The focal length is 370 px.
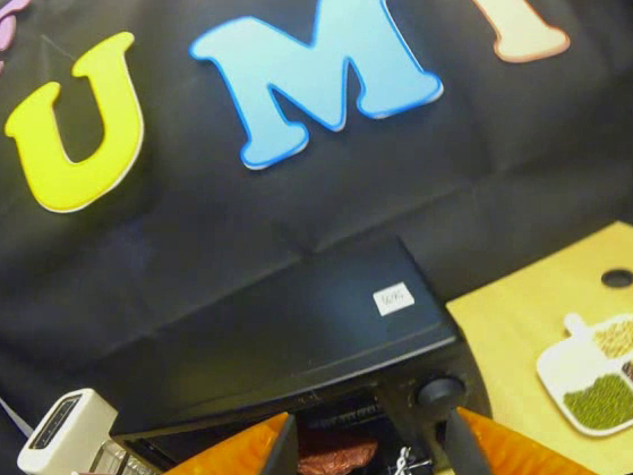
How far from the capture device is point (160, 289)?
573 mm

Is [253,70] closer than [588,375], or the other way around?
[588,375]

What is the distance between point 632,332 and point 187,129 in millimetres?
689

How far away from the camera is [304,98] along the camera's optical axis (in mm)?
508

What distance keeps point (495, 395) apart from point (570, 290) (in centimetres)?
23.6

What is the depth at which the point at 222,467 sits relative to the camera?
0.09 meters

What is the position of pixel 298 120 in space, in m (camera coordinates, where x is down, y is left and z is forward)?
(-0.198, 0.031, 0.519)

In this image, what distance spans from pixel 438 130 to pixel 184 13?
488 millimetres

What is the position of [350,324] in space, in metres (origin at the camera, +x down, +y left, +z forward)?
(0.083, -0.028, 0.295)

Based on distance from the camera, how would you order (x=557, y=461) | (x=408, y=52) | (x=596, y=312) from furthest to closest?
(x=408, y=52)
(x=596, y=312)
(x=557, y=461)

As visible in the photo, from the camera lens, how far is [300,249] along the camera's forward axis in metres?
0.56

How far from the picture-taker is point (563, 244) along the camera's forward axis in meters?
0.55

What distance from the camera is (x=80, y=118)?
502mm

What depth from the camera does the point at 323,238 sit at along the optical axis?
55.1 centimetres

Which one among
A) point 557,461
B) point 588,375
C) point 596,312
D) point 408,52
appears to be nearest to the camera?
point 557,461

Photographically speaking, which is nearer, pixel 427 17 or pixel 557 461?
pixel 557 461

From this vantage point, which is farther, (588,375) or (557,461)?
(588,375)

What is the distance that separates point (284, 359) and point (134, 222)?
40.4cm

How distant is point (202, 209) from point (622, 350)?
0.61 metres

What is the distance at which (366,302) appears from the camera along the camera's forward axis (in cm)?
32.0

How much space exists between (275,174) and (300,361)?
342mm

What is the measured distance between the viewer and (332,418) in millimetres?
363

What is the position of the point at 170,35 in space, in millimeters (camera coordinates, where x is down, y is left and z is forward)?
(-383, 254, 483)
